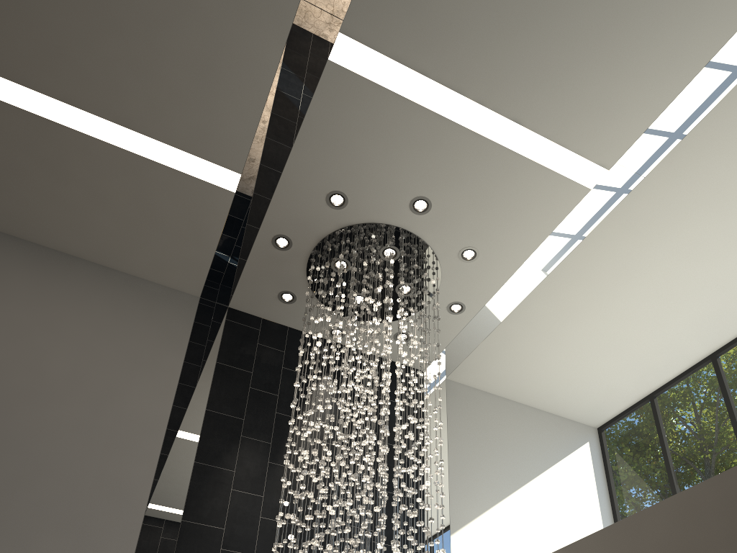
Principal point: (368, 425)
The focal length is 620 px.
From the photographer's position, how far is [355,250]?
212 inches

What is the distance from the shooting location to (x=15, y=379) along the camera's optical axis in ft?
16.9

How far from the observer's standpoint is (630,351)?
681 cm

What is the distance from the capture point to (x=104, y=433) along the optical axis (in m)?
5.27

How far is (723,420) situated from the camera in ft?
21.1

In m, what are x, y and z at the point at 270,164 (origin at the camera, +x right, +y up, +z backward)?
(-0.80, 2.12, -5.03)

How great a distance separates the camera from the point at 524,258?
18.9 feet

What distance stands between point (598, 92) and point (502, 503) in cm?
402

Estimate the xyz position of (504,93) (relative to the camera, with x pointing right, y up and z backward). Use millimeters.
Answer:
(975, 2384, -4462)

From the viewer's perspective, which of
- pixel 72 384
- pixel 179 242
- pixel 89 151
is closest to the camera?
pixel 89 151

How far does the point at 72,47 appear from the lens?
4320 mm

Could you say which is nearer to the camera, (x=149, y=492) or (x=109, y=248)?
(x=149, y=492)

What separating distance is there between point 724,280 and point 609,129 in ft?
7.05

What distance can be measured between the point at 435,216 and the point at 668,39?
2.04 m

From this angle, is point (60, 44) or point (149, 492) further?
point (149, 492)

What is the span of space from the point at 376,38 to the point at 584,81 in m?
1.49

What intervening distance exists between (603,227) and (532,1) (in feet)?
6.64

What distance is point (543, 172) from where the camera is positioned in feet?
16.3

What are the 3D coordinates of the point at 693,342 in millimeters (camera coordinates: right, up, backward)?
(3473, 890, -6632)

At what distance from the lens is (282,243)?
5778 mm

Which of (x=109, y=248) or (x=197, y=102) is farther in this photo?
(x=109, y=248)

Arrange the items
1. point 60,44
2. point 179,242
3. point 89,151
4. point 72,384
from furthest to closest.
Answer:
point 179,242 > point 72,384 > point 89,151 > point 60,44

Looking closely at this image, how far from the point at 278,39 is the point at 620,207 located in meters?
3.01
